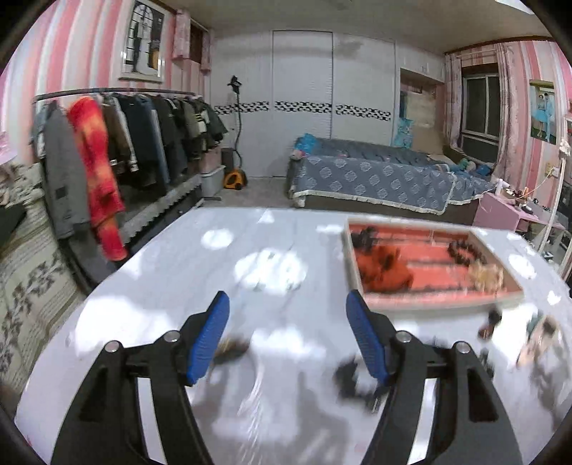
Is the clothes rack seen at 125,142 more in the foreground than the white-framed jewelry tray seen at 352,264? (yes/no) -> no
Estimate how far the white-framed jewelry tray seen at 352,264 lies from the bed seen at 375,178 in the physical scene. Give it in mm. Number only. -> 1329
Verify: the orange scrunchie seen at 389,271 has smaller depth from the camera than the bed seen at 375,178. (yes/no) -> yes
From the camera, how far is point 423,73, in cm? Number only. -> 231.8
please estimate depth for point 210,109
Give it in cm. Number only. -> 204.7
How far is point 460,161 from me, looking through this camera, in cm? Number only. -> 230.5
